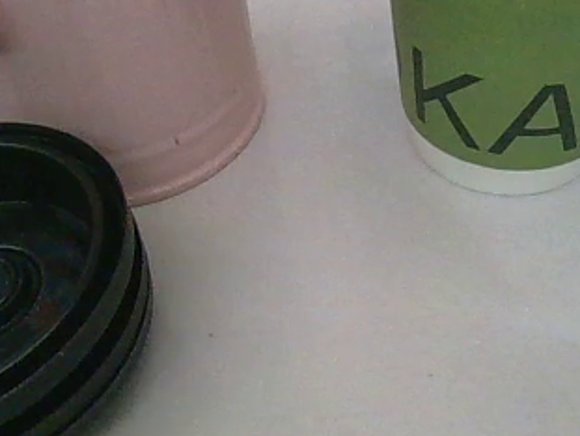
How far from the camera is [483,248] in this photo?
0.205m

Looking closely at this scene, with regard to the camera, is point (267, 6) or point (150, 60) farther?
point (267, 6)

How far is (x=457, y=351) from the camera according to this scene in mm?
185

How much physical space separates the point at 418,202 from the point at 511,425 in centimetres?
7.4

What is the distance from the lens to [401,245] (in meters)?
0.209

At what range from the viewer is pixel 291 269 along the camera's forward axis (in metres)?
0.208

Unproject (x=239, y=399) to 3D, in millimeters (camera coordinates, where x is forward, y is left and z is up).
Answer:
(183, 12, -45)

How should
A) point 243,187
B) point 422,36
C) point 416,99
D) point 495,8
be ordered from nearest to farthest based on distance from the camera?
point 495,8
point 422,36
point 416,99
point 243,187

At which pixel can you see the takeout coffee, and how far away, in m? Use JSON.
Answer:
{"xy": [554, 17], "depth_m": 0.163}

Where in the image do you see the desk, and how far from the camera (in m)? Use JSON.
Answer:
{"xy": [459, 392], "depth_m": 0.178}

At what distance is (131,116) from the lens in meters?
0.205

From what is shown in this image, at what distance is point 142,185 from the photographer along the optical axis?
22.5 cm

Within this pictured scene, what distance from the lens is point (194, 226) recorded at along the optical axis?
0.728 feet

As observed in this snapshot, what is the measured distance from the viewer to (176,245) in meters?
0.218

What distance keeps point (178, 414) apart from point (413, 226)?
0.085 metres

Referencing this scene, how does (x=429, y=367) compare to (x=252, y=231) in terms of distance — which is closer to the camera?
(x=429, y=367)

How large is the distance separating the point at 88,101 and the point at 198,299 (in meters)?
0.061

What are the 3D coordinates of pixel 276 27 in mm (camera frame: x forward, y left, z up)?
(286, 5, 74)

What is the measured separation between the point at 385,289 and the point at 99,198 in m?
0.079
